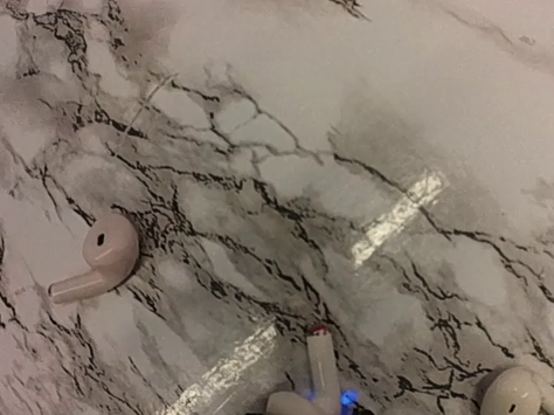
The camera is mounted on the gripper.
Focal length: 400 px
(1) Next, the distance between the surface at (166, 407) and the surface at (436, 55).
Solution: Around 126 mm, point to point.
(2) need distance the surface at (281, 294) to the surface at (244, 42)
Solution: It comes to 73 mm.
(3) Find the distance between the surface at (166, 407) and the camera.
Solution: Estimated at 97 mm.
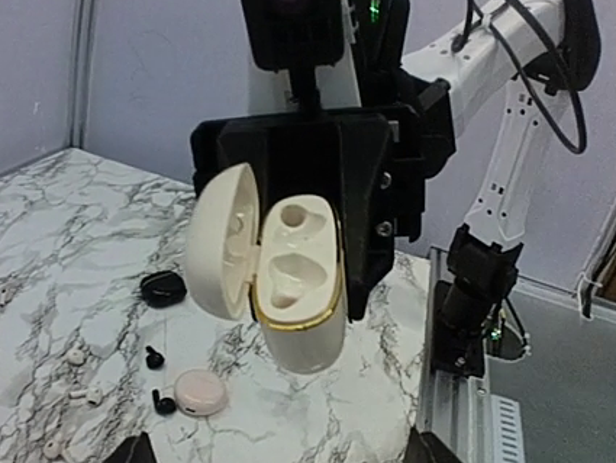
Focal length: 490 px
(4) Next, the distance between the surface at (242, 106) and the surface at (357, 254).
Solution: Around 719 mm, point to point.
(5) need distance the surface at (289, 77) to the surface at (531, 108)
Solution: It comes to 356 mm.
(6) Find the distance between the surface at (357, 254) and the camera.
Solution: Estimated at 145 mm.
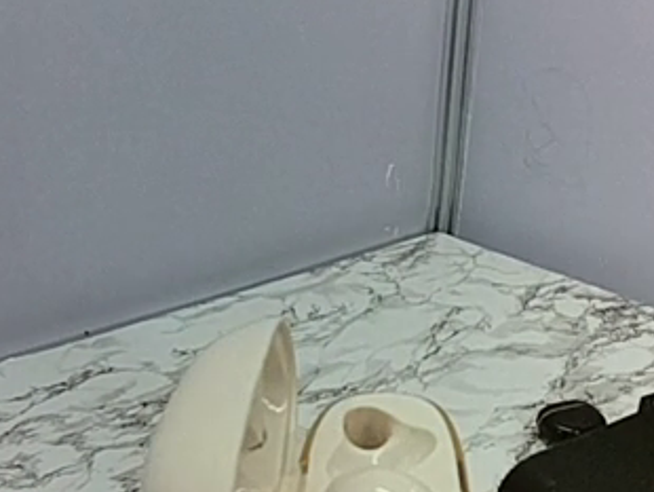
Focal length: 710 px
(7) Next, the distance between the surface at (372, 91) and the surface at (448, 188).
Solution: Around 219 mm, point to point.
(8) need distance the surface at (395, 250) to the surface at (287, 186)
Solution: It comes to 178 mm.
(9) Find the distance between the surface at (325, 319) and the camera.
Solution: Estimated at 725 mm.
